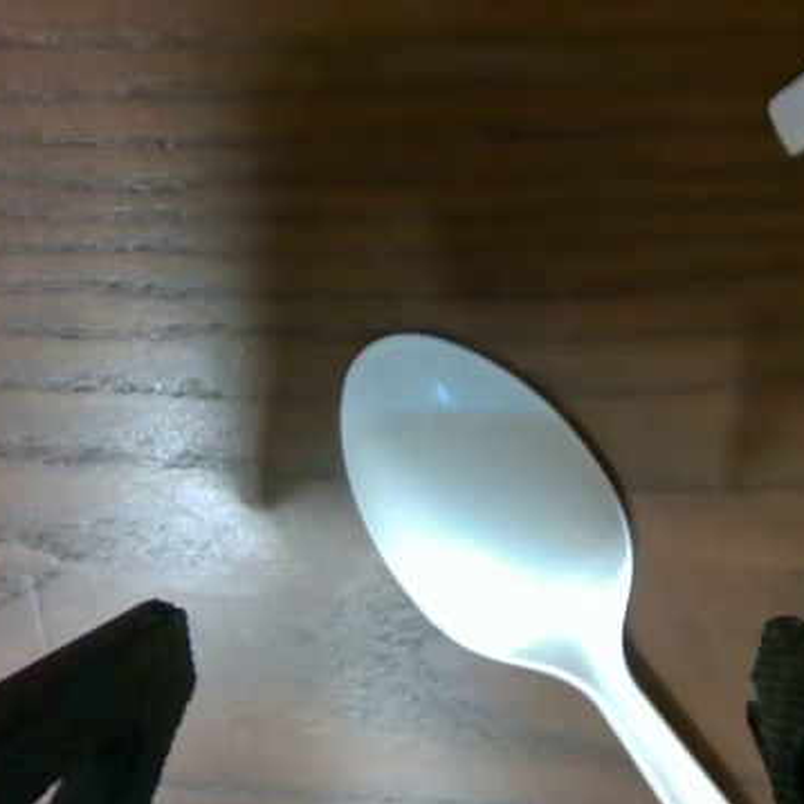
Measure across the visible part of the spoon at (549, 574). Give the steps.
Real size ≈ 3.5 cm
Edges: (453, 639), (627, 523)
Size in the image = sqrt((627 - 453)^2 + (639 - 523)^2) = 209 px
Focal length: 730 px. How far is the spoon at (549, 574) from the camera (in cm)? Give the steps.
Distance = focal length * real size / size in the image = 730 * 3.5 / 209 = 12.2 cm
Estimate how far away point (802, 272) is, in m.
0.10
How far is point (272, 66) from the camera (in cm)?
9.4
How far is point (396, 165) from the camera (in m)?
0.10
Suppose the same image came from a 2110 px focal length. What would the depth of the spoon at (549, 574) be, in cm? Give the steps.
Distance = focal length * real size / size in the image = 2110 * 3.5 / 209 = 35.3 cm
